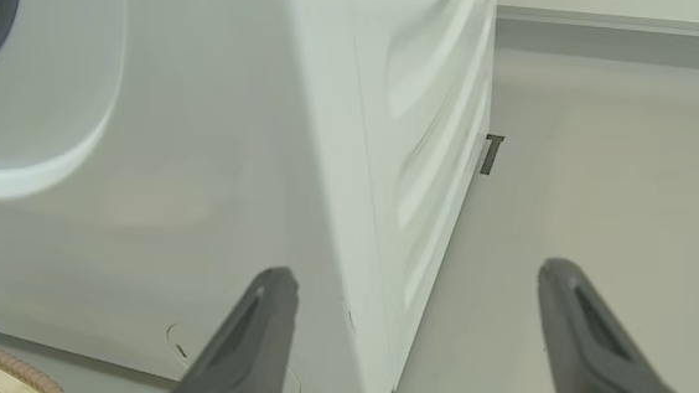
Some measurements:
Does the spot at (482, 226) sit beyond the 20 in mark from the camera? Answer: Yes.
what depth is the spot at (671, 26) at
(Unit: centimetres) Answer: Approximately 79.5 cm.
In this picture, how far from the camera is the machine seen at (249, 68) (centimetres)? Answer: Approximately 26.1 cm.
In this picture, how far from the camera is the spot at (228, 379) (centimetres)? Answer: Approximately 8.5 cm.
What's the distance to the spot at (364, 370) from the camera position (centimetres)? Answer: Approximately 40.8 cm.
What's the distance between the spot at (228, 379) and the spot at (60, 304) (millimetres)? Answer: Approximately 459 mm.
